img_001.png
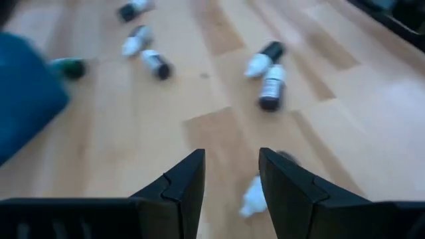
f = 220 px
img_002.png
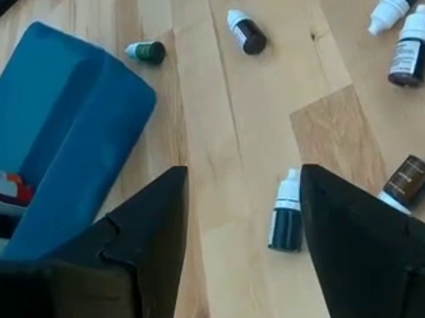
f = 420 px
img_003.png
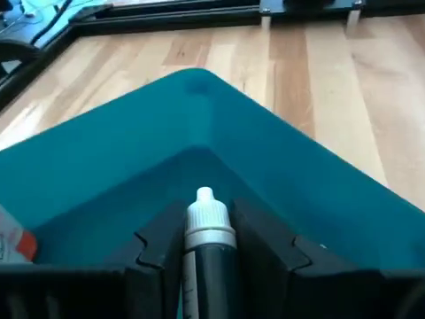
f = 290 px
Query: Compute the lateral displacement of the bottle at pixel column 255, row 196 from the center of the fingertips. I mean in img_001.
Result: The lateral offset of the bottle at pixel column 255, row 196 from the gripper fingertips is 0.016 m to the right.
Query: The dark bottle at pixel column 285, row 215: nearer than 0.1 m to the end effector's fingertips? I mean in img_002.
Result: Nope.
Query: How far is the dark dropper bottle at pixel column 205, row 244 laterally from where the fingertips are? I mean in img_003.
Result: Taken left-right from the claw, the dark dropper bottle at pixel column 205, row 244 is located 0.003 m to the left.
